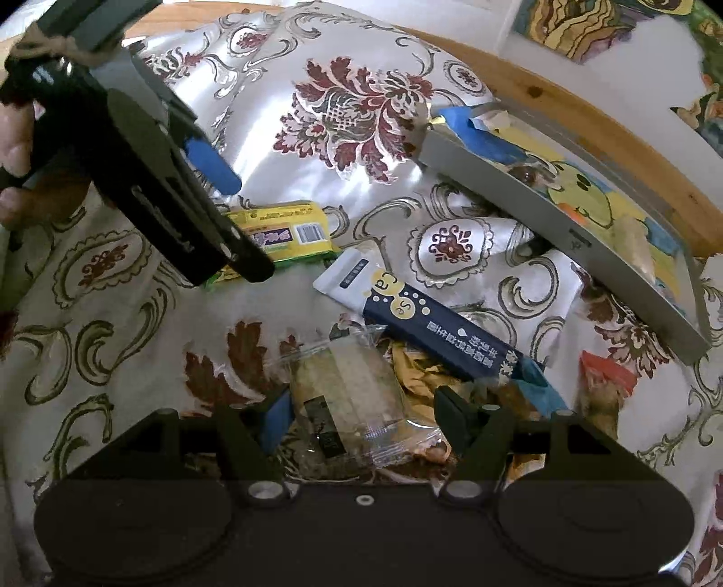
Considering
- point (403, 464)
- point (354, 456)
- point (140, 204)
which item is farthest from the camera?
point (403, 464)

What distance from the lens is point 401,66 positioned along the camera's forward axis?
0.32 meters

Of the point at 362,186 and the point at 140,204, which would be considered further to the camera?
the point at 362,186

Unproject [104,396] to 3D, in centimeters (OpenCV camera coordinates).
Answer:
(-14.4, 4.7, 14.1)

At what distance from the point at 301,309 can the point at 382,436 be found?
0.12 m

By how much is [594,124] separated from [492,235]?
31.4cm

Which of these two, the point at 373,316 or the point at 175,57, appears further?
the point at 175,57

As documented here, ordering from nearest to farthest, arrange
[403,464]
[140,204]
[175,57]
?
[140,204], [403,464], [175,57]

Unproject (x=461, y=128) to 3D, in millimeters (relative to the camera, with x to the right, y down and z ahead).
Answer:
(106, -203, 324)

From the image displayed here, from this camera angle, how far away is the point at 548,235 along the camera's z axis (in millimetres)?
264

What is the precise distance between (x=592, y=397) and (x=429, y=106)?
1.078ft

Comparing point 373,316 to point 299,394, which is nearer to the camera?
point 299,394

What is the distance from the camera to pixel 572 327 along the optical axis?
0.24 m

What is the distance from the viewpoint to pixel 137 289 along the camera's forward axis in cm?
18.4

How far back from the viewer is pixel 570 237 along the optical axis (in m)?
0.25

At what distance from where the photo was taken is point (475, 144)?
34.3 centimetres

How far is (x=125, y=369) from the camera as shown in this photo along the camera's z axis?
0.501ft

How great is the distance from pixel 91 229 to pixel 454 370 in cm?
28.3

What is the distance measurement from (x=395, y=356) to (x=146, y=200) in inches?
6.70

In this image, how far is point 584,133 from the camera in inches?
14.45

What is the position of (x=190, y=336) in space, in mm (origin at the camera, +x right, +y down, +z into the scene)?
(-102, 15, 179)

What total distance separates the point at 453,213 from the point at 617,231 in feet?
0.68

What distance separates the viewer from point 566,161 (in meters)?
0.39
